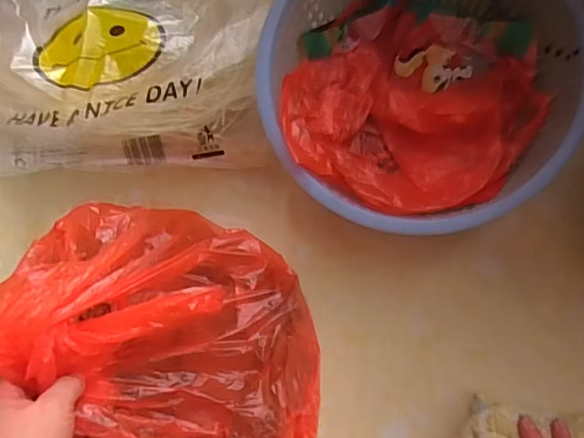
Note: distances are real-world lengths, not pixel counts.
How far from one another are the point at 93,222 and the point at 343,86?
270 millimetres

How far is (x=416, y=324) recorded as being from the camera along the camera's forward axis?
18.53 inches

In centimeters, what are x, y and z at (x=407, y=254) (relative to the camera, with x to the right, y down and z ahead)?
(11.7, 3.6, 47.8)

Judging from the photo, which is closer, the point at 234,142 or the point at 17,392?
the point at 17,392

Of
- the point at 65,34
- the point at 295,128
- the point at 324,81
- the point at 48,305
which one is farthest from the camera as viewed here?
the point at 65,34

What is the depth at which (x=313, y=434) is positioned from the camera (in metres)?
0.476

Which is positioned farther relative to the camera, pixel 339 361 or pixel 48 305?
pixel 339 361

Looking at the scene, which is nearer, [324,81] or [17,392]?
[17,392]

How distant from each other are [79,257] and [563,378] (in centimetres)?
45.0

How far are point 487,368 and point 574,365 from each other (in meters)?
0.082

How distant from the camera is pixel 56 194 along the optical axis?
58.4 centimetres

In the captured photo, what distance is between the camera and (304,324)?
477 mm

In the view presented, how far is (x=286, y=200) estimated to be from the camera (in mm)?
523

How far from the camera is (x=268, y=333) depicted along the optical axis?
0.448m

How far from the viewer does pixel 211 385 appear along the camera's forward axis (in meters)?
0.421

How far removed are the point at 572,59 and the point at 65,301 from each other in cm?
44.8

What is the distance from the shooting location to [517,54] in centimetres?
44.7

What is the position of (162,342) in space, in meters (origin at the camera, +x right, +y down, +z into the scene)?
(-0.112, 0.111, 0.449)

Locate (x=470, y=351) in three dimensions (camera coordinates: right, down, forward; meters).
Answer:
(0.177, 0.131, 0.458)

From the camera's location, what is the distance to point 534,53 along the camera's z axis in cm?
44.4

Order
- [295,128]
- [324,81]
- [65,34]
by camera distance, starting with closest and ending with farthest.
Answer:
[295,128], [324,81], [65,34]

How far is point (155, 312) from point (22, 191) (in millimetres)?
298

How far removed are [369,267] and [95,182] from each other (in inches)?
12.65
